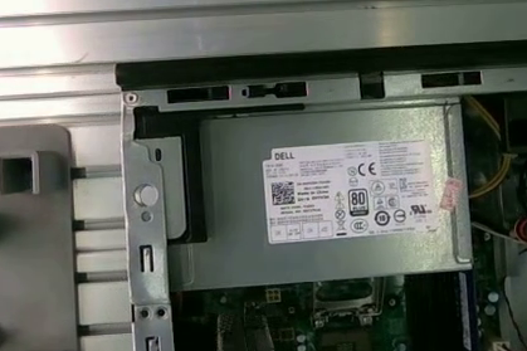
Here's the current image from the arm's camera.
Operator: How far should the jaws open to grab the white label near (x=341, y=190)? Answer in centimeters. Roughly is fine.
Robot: About 4 cm.
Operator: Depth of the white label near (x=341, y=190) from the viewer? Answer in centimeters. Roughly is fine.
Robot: 23 cm or so.
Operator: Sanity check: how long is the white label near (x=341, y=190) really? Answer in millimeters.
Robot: About 77 mm, I think.
